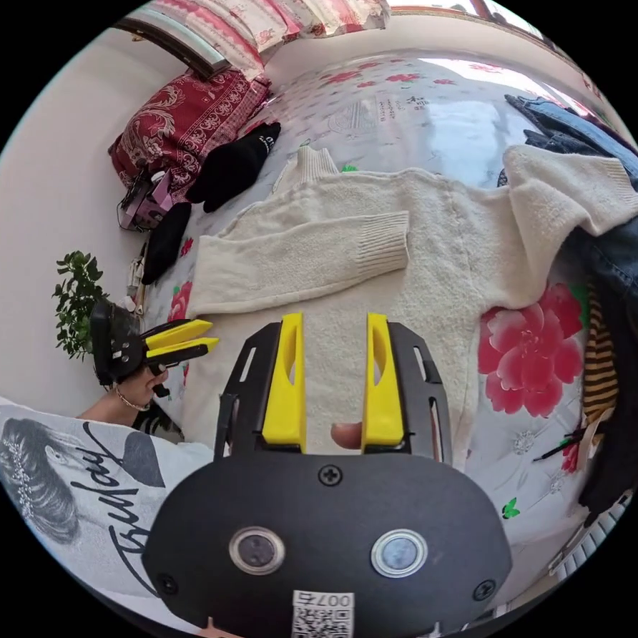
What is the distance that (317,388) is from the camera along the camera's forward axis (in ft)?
1.007

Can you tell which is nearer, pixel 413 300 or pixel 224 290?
pixel 413 300

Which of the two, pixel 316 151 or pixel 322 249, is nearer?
pixel 322 249

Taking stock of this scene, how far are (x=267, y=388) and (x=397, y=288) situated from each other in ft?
0.832

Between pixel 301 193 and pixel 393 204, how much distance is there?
0.206 meters

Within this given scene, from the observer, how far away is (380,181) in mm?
329

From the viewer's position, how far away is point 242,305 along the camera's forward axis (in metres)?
0.392

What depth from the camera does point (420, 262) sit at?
10.70 inches

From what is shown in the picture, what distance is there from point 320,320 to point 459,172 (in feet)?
1.337

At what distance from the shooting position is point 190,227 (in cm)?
72.3

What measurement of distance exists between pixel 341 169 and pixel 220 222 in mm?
436

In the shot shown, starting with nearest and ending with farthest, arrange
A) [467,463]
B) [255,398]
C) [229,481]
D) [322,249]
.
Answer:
[229,481] → [255,398] → [467,463] → [322,249]

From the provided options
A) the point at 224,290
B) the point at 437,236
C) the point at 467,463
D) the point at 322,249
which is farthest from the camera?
the point at 224,290

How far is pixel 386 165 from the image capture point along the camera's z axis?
0.353 m

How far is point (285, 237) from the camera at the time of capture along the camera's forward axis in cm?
38.7

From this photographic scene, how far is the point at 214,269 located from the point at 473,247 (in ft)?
1.737

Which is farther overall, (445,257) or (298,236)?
(298,236)

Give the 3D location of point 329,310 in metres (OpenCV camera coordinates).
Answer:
(0.016, -0.014, 0.320)

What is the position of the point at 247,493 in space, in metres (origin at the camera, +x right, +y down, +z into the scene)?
(-0.019, 0.046, 0.039)

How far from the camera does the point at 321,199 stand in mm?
375

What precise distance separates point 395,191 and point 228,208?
557 mm

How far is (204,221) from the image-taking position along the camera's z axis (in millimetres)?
665

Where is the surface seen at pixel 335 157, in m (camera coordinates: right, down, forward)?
(0.040, -0.425, 0.431)
